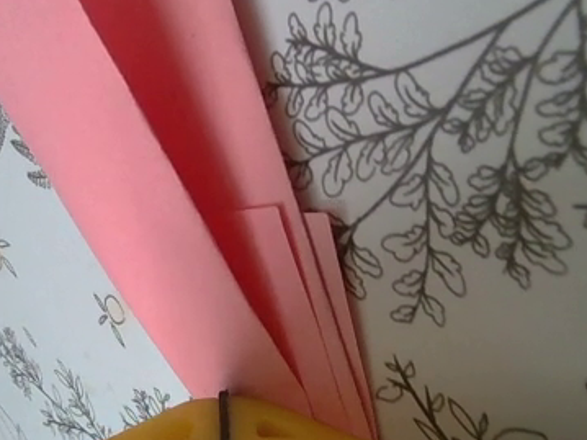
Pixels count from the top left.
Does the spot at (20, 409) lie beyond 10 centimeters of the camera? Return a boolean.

true

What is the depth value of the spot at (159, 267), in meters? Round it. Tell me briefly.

Seen from the camera, the spot at (159, 267) lies at a depth of 0.09 meters.

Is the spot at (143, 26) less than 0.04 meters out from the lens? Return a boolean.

false

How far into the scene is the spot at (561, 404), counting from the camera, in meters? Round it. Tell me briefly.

Relative to the camera, the spot at (561, 404) sits at a depth of 0.06 meters.

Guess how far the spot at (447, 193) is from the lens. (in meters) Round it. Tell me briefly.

The spot at (447, 193) is at a depth of 0.06 meters.

